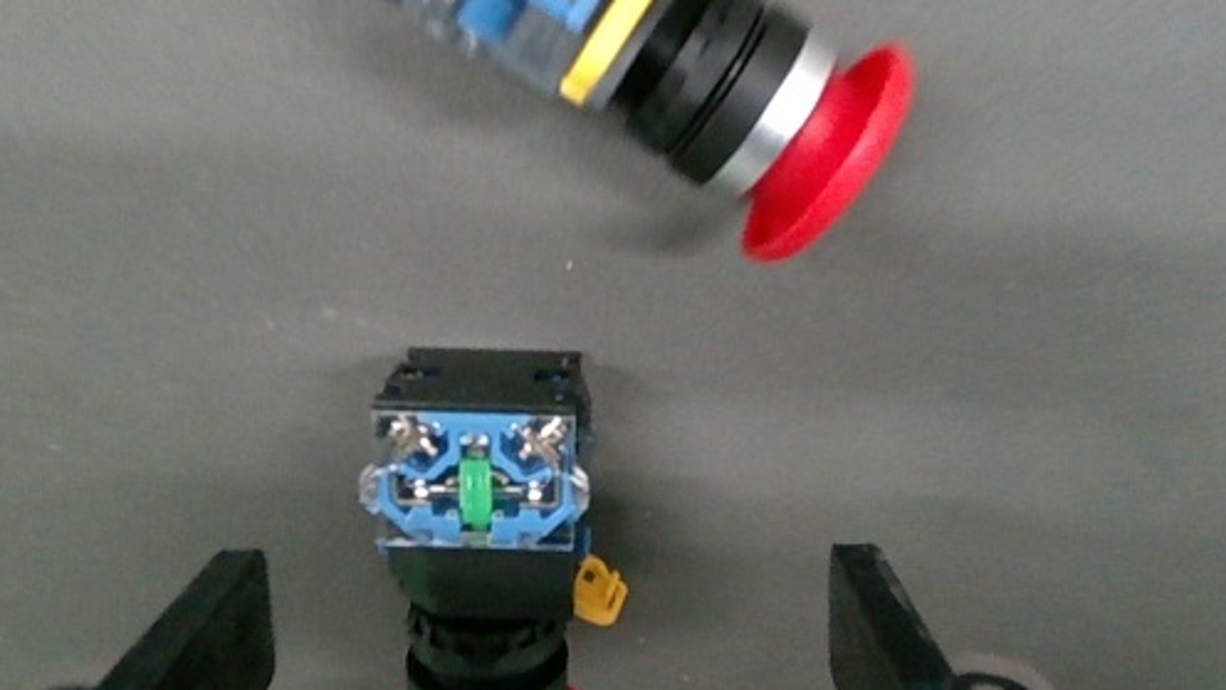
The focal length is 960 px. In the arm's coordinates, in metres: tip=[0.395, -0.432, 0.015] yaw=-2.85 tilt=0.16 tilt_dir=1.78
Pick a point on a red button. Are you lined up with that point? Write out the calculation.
Red button: at (478, 612)
Spot straight below the gripper: (553, 610)
Error right in the picture ~ -0.011 m
Error up in the picture ~ 0.006 m
Picture right, in the arm's axes = (cos(yaw), sin(yaw)) = (cos(-2.85), sin(-2.85)) = (-0.958, -0.287)
Picture up, in the arm's axes = (-sin(yaw), cos(yaw)) = (0.287, -0.958)
Move = error right * picture right + error up * picture up = -0.011 * (-0.958, -0.287) + 0.006 * (0.287, -0.958) = (0.012, -0.003) m
New position = tip + move = (0.395, -0.432) + (0.012, -0.003) = (0.407, -0.435) m
Length of the move = sqrt(0.012**2 + (-0.003)**2) = 0.012 m
Lined up (within 0.02 m)? 0.012 < 0.02, so yes
